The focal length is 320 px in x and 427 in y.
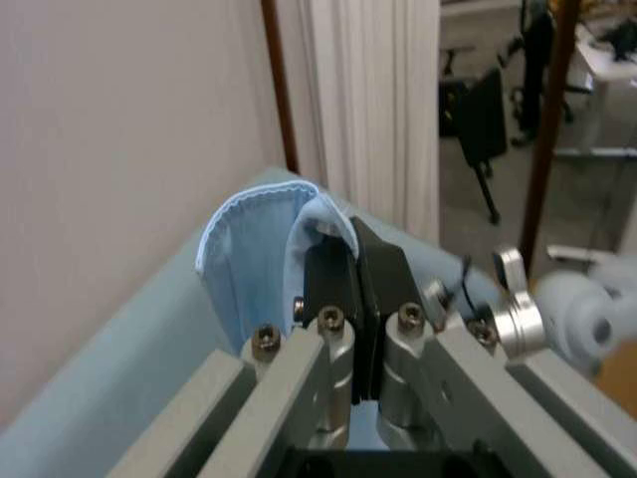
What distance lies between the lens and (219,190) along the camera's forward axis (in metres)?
0.909

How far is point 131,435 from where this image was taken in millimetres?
564

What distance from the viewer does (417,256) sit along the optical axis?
74.3 centimetres

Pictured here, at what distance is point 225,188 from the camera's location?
92.9 centimetres

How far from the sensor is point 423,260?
28.96 inches
